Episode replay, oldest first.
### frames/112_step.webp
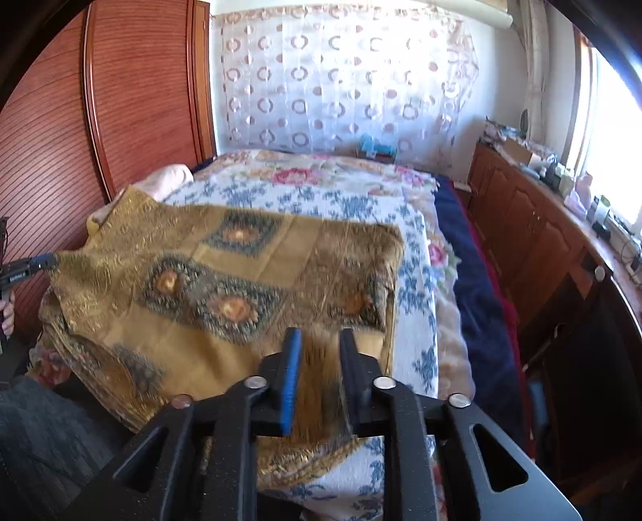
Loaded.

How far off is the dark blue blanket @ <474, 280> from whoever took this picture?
2.5 ft
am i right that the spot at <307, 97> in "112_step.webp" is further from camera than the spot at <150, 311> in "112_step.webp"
Yes
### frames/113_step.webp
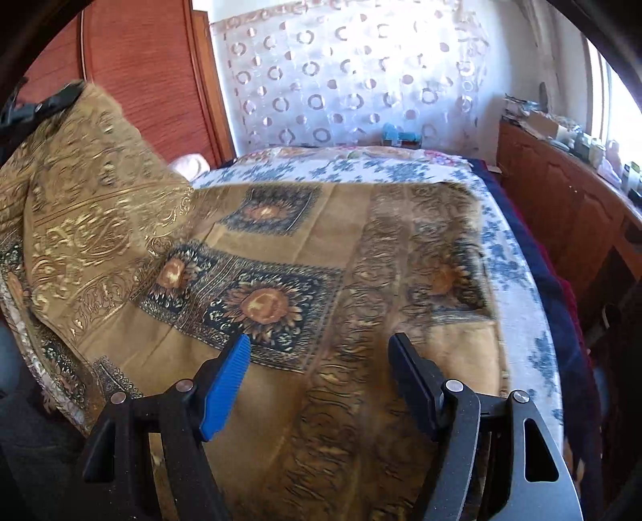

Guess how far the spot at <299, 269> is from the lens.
0.6 ft
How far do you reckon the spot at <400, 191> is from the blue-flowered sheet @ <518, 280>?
0.5 ft
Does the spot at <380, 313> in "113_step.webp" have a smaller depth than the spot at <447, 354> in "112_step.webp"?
Yes
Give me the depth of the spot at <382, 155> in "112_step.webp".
6.1 ft
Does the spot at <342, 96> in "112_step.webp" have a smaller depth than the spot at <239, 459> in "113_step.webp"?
No
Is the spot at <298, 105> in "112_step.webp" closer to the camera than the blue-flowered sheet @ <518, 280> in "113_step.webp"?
No
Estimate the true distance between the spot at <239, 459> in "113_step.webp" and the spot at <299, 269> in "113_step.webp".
0.4 ft
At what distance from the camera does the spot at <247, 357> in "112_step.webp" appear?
0.7 ft
